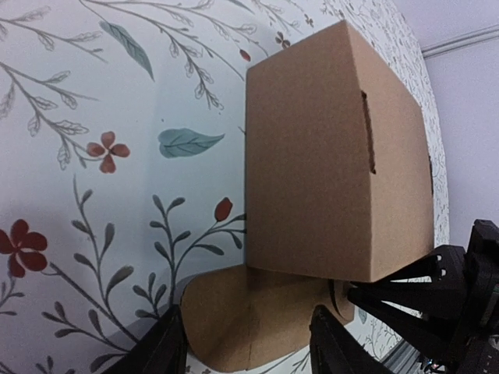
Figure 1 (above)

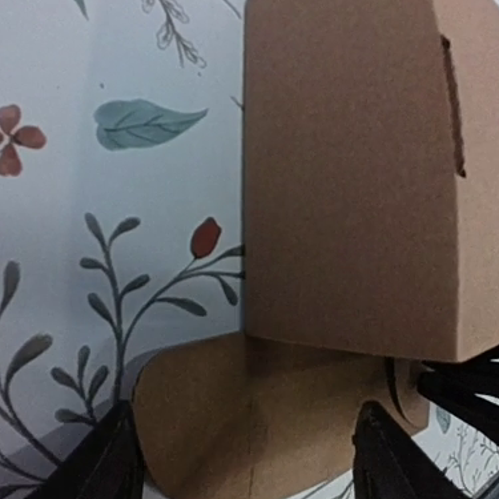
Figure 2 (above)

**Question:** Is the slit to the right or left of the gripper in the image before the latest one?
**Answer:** right

